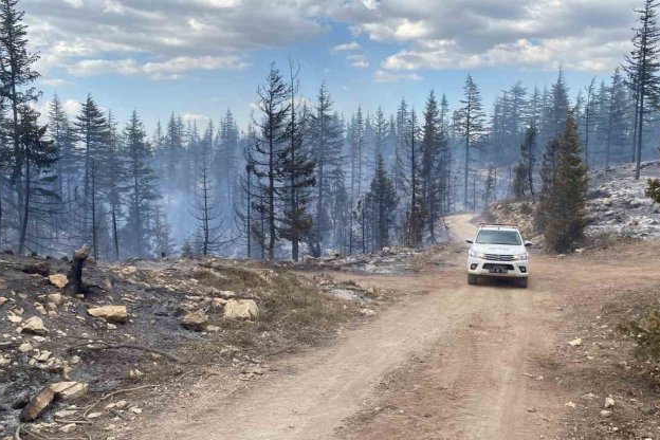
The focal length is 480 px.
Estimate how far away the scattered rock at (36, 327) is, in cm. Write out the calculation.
Opposite edges: (20, 330), (48, 330)
Real span ≈ 41.9 cm
Apparent span = 48 − 20 = 28 px
Distance = focal length × real span ÷ apparent span = 480 × 41.9 ÷ 28 = 718.3 cm
